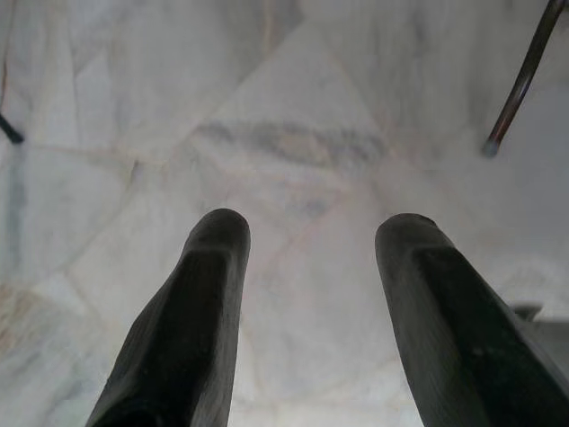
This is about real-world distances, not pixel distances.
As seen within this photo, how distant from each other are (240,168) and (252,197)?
0.208 feet

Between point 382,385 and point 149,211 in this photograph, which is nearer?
point 382,385

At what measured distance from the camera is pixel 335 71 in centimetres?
70.9

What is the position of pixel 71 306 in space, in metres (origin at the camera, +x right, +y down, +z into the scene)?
(-0.434, 0.190, 0.746)

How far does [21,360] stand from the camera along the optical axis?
74.5 cm

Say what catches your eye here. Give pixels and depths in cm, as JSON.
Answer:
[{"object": "table leg", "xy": [528, 78], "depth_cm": 55.0}]

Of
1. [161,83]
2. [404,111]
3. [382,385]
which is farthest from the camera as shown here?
[161,83]

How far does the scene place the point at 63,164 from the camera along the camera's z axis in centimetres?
81.8

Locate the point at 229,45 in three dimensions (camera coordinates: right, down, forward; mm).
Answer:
(-119, -364, 791)

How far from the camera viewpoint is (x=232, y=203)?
70.6 centimetres

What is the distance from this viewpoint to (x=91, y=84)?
836 mm

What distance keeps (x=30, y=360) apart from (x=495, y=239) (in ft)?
2.997

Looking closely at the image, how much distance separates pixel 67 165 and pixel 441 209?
2.565 feet

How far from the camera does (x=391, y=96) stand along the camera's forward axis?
67.8 centimetres

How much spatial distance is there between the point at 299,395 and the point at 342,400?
0.073 metres

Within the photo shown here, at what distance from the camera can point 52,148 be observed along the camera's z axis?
2.722 feet

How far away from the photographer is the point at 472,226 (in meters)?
0.619

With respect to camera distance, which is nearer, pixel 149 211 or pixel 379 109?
pixel 379 109
